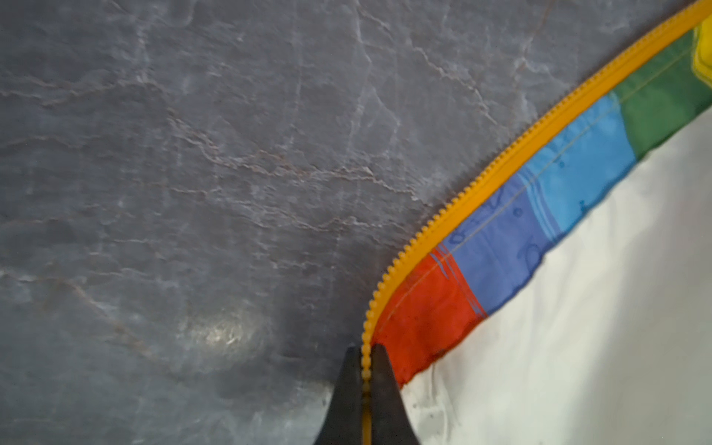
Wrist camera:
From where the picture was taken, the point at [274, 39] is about 3.7 in away.
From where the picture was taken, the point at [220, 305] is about 3.8 in away.
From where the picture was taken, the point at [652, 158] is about 4.5 in away.
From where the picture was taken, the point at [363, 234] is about 4.0 in away.
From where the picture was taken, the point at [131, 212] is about 3.5 in away.
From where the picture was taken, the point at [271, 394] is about 3.9 in away.
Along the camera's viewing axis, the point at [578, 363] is 4.3 in out.
